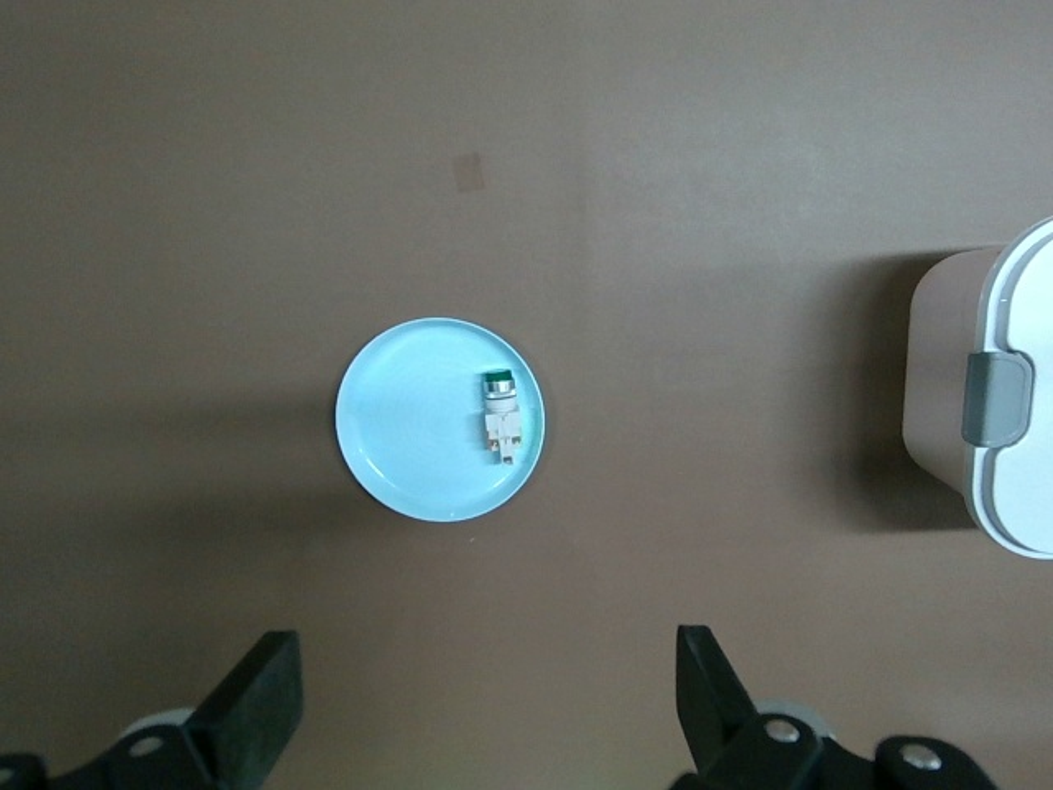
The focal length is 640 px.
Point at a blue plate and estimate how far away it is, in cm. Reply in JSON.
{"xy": [412, 428], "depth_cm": 58.2}
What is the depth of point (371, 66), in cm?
52.6
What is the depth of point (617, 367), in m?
0.57
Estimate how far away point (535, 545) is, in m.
0.61
